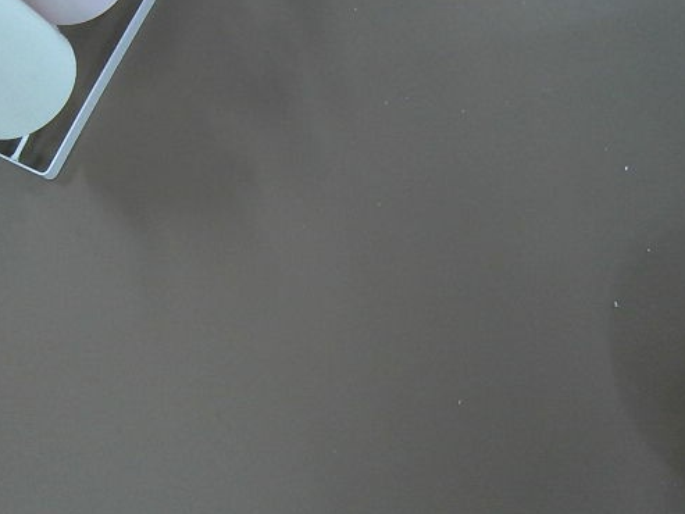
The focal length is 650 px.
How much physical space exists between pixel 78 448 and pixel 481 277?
0.29 meters

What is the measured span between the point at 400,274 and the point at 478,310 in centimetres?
5.9

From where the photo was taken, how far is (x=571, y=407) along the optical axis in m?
0.45

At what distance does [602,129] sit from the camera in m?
0.47

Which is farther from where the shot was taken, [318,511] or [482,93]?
[482,93]

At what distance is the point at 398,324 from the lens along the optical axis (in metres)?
0.44

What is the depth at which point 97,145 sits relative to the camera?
1.446 feet

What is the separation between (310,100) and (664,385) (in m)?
0.32

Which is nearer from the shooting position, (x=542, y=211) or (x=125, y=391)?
(x=125, y=391)

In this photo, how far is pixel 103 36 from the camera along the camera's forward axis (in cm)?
44.8

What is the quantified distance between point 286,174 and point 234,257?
6.9 cm

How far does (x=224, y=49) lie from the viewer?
0.45 metres

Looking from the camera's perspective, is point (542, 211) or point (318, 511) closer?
point (318, 511)

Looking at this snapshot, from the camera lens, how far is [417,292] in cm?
44.7

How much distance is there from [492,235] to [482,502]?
179 mm

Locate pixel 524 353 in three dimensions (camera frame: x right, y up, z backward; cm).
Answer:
(12.4, -6.6, -44.8)

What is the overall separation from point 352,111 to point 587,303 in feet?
0.69

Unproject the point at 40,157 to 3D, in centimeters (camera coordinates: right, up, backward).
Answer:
(-20.7, 6.8, -43.7)

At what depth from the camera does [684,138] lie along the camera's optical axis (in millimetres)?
472

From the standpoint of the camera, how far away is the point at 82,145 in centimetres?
44.0

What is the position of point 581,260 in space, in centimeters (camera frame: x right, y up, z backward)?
(16.7, -0.2, -45.8)
